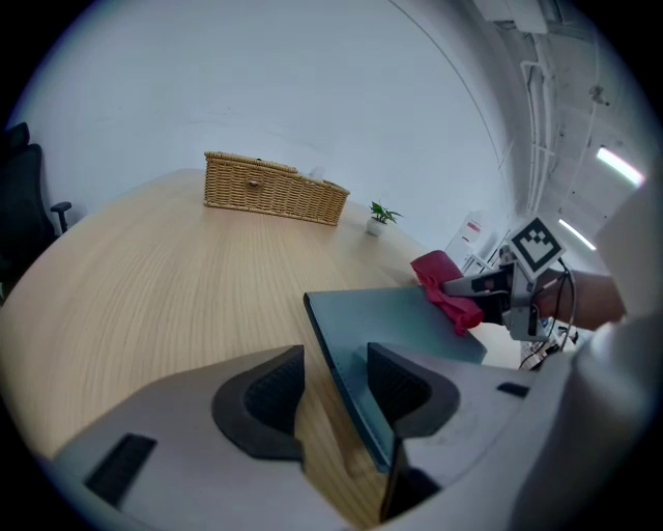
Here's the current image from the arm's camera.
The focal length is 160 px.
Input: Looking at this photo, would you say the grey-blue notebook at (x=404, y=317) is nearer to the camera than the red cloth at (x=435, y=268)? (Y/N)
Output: Y
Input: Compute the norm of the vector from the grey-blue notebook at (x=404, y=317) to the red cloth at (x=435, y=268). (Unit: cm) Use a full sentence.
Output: Measured in 3D, the distance from the grey-blue notebook at (x=404, y=317) to the red cloth at (x=435, y=268) is 14.1 centimetres.
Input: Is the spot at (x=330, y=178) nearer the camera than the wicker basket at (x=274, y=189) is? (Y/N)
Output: N
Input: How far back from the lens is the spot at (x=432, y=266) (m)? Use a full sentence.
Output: The spot at (x=432, y=266) is at a depth of 0.257 metres.
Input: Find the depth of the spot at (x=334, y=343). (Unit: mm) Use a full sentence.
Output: The range from the camera to the spot at (x=334, y=343) is 116 millimetres.
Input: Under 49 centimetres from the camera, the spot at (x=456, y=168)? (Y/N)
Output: N
